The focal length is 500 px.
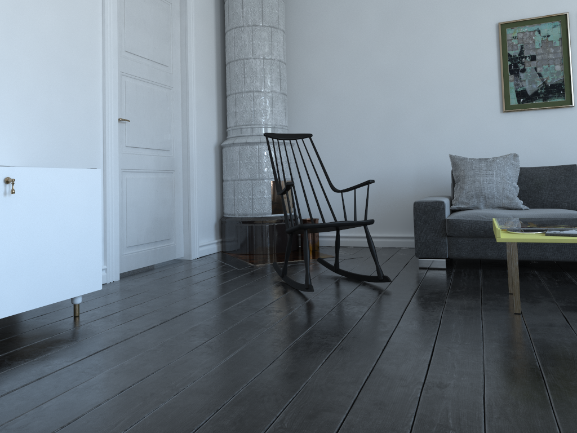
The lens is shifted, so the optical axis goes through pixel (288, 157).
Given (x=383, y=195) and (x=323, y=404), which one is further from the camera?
(x=383, y=195)

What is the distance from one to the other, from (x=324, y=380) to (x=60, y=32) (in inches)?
102

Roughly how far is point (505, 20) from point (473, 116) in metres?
0.90

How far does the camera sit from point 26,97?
9.24 feet

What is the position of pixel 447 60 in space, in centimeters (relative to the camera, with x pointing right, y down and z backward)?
(148, -91, -463)

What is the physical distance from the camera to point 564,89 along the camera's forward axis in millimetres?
4276

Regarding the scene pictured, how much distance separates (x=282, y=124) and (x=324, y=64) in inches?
32.2

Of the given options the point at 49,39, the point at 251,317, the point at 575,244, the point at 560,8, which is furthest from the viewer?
the point at 560,8

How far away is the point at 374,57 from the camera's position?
488 centimetres

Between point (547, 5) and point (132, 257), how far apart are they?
13.3 ft

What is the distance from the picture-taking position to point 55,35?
3033 millimetres

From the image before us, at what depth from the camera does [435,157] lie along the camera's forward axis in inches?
182

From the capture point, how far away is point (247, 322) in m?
2.26

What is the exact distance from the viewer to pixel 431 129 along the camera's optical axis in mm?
4655

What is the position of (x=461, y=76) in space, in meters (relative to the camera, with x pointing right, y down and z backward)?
(1.60, -0.75, -4.58)

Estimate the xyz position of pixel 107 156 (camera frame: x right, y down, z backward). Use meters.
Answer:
(-1.23, -0.01, -3.37)

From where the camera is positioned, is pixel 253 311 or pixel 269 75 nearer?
pixel 253 311

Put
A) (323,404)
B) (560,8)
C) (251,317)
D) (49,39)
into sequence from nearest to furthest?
(323,404), (251,317), (49,39), (560,8)

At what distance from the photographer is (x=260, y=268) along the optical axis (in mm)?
3765

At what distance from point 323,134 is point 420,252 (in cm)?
185

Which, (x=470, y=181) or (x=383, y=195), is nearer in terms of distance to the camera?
(x=470, y=181)

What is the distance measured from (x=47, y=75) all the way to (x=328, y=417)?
8.34 feet

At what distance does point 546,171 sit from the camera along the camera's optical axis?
156 inches
